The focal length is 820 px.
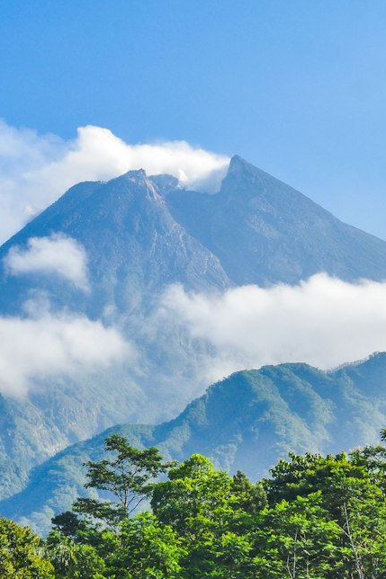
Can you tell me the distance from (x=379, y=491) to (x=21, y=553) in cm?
2596

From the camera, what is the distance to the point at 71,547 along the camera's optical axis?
205 feet

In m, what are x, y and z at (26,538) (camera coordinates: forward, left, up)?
(65.43, 12.67, -18.38)

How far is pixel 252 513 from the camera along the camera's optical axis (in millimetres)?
58807

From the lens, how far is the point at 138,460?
76.1 m

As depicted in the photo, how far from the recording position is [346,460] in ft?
218

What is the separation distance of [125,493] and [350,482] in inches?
1180

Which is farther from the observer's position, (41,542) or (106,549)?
(41,542)

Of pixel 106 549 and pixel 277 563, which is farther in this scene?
pixel 106 549

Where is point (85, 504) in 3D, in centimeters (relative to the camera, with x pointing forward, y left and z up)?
(7811, 990, -1902)

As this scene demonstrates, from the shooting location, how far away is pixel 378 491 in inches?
2285

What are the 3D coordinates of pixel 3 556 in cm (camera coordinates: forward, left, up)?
(6018, 1325, -1811)

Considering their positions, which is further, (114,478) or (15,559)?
(114,478)

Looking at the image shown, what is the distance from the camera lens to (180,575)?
47.9 m

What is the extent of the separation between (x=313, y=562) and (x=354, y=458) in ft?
60.9

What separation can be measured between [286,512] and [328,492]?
8.04 meters

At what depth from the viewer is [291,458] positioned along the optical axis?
7075 centimetres

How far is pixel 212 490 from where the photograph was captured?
2420 inches

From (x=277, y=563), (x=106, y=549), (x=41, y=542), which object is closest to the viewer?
(x=277, y=563)

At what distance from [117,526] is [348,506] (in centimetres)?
3204

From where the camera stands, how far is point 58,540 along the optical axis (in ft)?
241

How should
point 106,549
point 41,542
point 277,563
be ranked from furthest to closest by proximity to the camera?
point 41,542 → point 106,549 → point 277,563

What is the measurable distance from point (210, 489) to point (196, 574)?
13936 millimetres
